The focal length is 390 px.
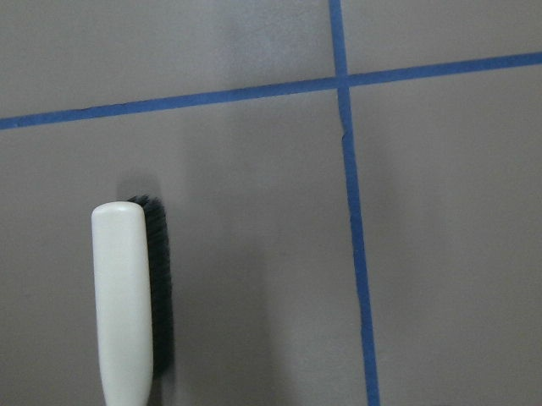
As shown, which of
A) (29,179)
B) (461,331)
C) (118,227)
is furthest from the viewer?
(29,179)

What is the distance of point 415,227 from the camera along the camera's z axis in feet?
1.057

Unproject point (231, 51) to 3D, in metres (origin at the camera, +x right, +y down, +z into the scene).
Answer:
(-0.035, -0.130, 0.337)

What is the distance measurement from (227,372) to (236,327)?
0.038 metres

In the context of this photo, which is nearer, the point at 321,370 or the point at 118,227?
the point at 118,227

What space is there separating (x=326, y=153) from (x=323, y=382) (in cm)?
19.1

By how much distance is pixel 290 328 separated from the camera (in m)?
0.328

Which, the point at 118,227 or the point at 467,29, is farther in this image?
the point at 467,29

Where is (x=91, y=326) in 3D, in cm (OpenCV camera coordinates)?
(-15.7, 10.8, 34.0)

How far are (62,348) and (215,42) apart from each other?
298 mm

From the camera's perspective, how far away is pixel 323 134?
32.9cm

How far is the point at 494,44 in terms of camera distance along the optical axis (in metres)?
0.321

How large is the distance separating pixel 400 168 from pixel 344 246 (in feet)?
0.260

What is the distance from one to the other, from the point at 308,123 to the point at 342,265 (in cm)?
12.3

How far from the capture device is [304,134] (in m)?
0.331

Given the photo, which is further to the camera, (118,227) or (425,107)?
(425,107)

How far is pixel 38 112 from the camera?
0.349 m

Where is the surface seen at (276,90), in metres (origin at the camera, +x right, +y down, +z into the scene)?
(0.004, -0.095, 0.333)

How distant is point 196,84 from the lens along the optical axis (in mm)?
339

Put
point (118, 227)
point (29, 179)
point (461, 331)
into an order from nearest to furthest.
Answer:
point (118, 227)
point (461, 331)
point (29, 179)

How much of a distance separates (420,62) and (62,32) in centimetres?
31.4

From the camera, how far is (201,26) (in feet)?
1.114

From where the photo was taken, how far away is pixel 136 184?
0.340 metres
